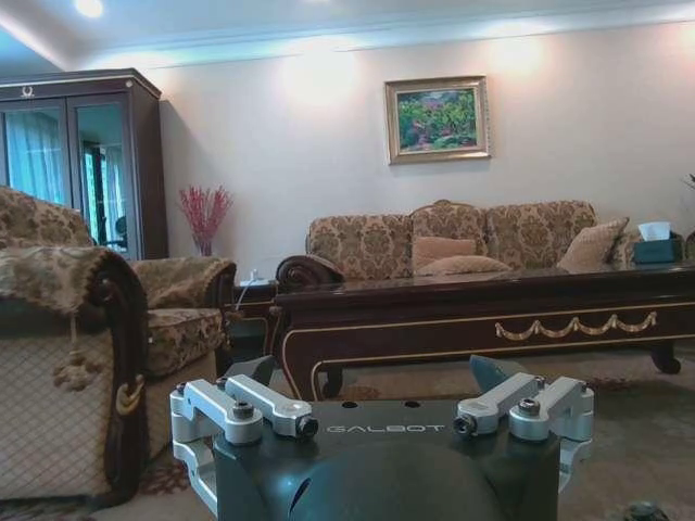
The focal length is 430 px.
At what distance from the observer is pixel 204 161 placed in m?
3.47

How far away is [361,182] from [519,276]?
7.643ft

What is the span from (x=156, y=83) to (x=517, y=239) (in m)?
3.11

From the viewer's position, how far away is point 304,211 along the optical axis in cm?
343.9

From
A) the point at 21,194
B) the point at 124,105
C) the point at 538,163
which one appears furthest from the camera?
the point at 538,163

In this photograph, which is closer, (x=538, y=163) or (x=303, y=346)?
(x=303, y=346)

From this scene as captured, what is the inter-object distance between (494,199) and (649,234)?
183.3 cm

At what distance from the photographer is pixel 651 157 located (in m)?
3.35

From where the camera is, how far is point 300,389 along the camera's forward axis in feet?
4.05

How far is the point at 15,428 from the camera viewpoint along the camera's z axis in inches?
42.86

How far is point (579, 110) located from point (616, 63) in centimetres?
47.5

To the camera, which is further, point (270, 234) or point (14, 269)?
point (270, 234)

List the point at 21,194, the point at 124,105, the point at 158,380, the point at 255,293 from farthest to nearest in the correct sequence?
1. the point at 124,105
2. the point at 255,293
3. the point at 21,194
4. the point at 158,380

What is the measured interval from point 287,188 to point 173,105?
1169 mm

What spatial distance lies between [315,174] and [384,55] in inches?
43.76

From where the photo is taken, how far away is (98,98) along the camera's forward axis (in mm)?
3062

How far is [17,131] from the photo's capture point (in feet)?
10.27

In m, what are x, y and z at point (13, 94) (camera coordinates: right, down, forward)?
(-2.431, -1.241, 3.069)

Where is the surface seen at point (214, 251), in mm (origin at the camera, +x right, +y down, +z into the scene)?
(-1049, -116, 3323)

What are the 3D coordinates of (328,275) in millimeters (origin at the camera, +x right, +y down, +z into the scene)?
(-122, 53, 2508)

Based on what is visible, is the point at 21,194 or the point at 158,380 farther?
the point at 21,194

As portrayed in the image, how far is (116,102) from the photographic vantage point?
3062mm

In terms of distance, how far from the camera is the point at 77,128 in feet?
10.07
